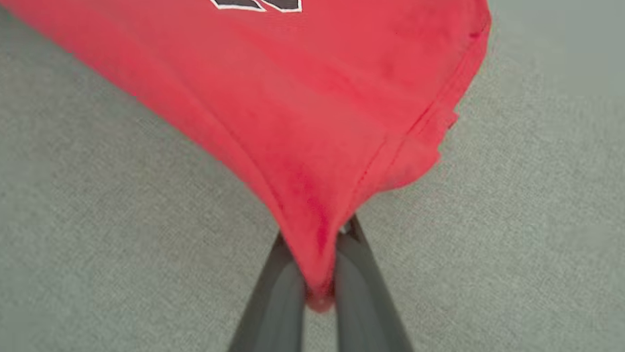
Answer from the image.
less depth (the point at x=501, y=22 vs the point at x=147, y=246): the point at x=147, y=246
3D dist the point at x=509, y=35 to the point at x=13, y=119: 0.417 m
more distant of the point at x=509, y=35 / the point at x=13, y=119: the point at x=509, y=35
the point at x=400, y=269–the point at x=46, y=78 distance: 0.295 m
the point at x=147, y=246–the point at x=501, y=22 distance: 0.355 m
